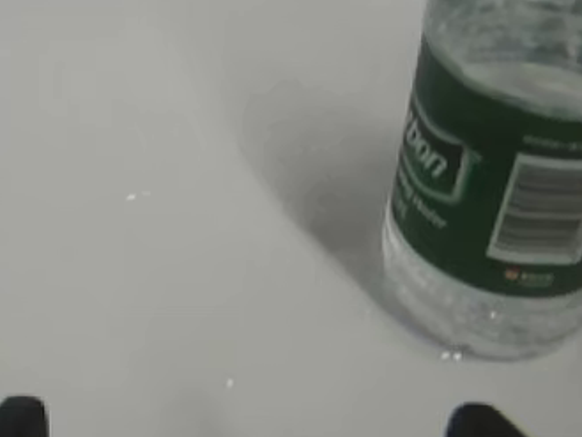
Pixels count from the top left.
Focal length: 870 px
[request] Compute the depth difference, the spot at pixel (x=296, y=99) minus the spot at pixel (x=432, y=177). I need it in mm.
[reply] ~112 millimetres
